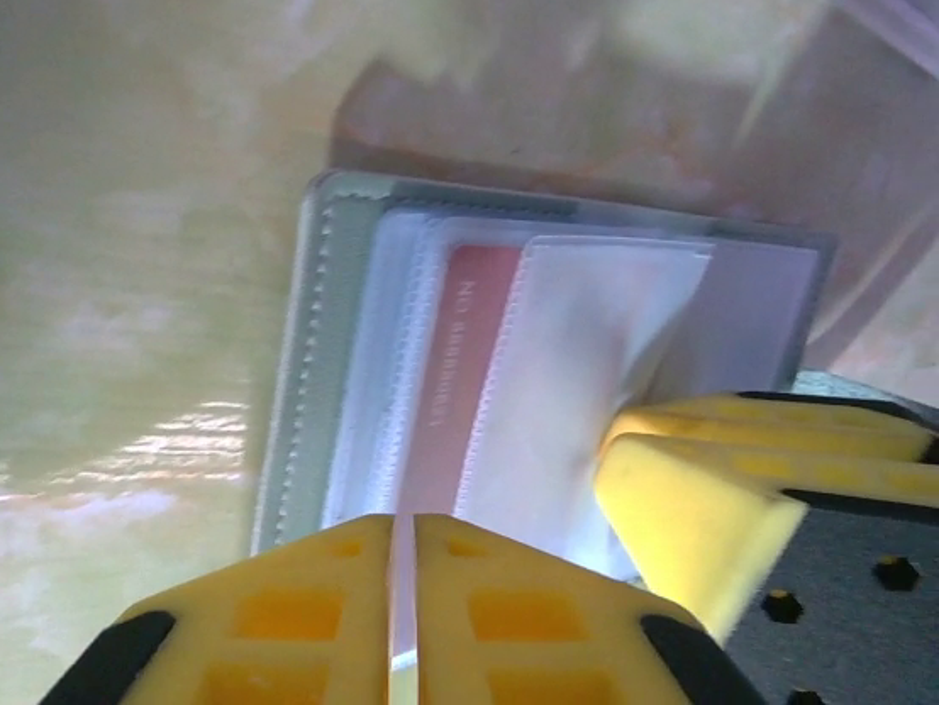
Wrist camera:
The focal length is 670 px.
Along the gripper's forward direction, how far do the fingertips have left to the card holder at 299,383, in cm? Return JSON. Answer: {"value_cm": 2.1}
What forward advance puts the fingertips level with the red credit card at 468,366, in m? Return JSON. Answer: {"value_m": 0.032}
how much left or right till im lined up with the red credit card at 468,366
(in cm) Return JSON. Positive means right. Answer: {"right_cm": 1.1}
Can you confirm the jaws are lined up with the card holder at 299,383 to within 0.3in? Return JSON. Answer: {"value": false}
